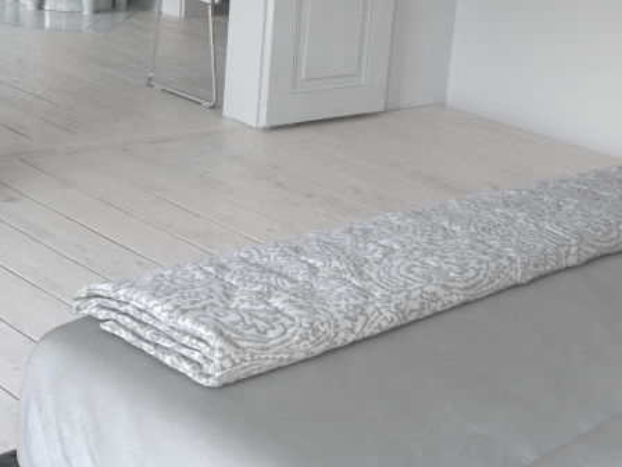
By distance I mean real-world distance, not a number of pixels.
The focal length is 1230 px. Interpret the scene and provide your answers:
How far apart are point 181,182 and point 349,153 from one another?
782mm

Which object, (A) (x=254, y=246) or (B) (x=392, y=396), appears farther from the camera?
(A) (x=254, y=246)

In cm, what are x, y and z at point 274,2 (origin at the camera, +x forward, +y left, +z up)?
(477, 14, 90)

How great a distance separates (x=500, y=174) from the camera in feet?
15.1

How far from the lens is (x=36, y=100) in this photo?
16.9 feet

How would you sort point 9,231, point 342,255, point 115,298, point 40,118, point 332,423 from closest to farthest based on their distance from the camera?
point 332,423, point 115,298, point 342,255, point 9,231, point 40,118

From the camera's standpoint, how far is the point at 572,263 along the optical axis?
2.00 meters

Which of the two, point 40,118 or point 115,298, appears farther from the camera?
point 40,118

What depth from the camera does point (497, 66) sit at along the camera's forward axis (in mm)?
5448

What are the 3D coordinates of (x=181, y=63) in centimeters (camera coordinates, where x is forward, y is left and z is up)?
(610, 63, 83)

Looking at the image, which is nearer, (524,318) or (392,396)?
(392,396)

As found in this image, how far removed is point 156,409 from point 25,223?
2273 millimetres

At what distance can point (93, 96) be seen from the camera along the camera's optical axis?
529 centimetres

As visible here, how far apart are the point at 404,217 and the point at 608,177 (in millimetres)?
573

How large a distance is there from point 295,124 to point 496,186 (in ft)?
3.35

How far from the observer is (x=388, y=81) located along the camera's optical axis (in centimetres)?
542

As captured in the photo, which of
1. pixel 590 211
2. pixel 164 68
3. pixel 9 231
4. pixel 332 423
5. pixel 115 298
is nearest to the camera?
pixel 332 423

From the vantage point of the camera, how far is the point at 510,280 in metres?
1.89

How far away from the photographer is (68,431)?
165 centimetres

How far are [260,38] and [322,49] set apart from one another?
0.92ft

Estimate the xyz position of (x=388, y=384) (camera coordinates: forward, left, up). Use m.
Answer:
(1.61, -0.10, -0.19)

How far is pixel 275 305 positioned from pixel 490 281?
358 millimetres

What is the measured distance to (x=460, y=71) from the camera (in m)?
5.62
